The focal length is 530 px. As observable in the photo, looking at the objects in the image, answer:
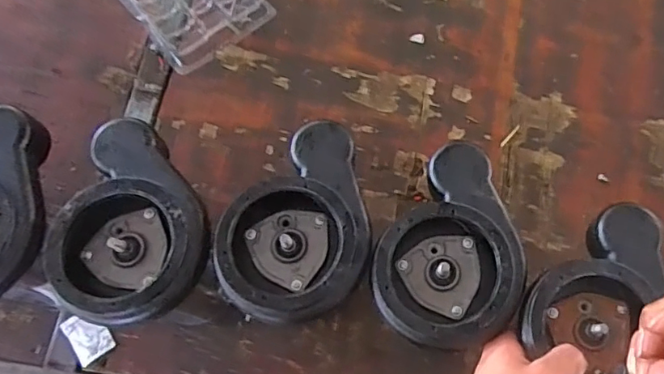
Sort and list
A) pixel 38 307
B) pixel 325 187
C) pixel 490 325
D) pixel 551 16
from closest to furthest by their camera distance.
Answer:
pixel 490 325 → pixel 325 187 → pixel 38 307 → pixel 551 16

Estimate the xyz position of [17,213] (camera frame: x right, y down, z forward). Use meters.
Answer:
(-0.251, 0.022, 0.474)

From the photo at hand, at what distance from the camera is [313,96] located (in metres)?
0.690

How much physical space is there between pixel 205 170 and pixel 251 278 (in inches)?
10.40

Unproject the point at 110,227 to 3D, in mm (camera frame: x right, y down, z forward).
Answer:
(-180, 34, 473)

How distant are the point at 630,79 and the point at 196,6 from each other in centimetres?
56.8

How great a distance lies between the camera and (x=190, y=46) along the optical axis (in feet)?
2.347

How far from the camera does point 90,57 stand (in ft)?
2.564

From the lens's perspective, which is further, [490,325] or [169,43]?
[169,43]

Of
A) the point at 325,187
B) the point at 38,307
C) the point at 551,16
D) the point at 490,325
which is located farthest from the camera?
the point at 551,16

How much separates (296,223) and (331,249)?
3.9 cm

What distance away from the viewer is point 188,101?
69.8 centimetres

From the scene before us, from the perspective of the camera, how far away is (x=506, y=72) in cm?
67.4

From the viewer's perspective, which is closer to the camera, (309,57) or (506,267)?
(506,267)

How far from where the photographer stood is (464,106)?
0.665 m

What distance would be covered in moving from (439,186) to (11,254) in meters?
0.345

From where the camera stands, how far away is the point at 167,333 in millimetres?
608

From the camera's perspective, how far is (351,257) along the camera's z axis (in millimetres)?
427

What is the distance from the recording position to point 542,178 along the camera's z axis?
0.620 m

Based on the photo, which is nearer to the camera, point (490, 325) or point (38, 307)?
point (490, 325)

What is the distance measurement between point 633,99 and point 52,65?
753mm

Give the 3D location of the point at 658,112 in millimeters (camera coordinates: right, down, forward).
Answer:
(420, -97, 639)

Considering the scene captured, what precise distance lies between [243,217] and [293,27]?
36.5cm
